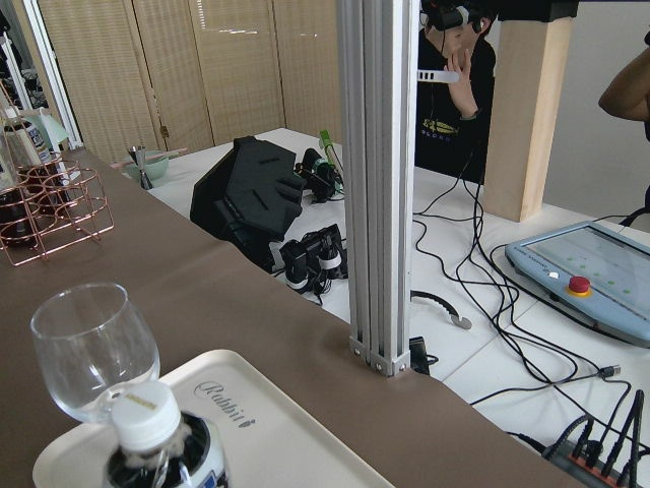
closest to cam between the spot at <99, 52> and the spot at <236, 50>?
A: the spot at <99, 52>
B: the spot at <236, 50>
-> A
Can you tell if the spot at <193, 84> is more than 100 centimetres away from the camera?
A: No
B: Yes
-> B
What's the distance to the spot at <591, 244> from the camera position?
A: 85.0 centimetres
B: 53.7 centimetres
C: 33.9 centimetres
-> A
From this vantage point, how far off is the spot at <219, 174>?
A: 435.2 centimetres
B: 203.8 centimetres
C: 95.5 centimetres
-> C
